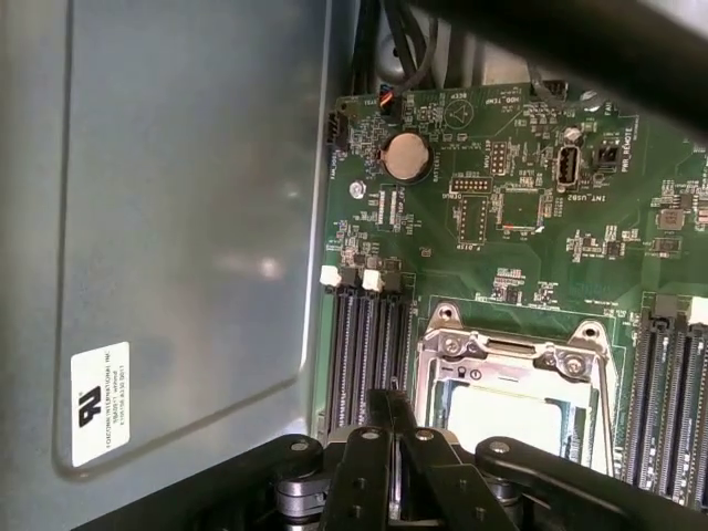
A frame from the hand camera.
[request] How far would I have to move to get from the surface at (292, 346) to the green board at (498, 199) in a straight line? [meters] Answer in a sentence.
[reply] The Euclidean distance from the surface at (292, 346) to the green board at (498, 199) measures 0.110 meters.
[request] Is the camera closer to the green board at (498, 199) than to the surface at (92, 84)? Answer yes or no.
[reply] no
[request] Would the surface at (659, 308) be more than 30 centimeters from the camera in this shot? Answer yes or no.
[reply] no
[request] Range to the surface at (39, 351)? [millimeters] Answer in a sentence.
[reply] Looking through the camera, the surface at (39, 351) is about 100 millimeters away.
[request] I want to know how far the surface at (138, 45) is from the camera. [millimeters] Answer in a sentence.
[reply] The estimated depth of the surface at (138, 45) from the camera is 112 millimeters.
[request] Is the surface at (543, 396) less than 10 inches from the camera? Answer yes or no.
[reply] yes
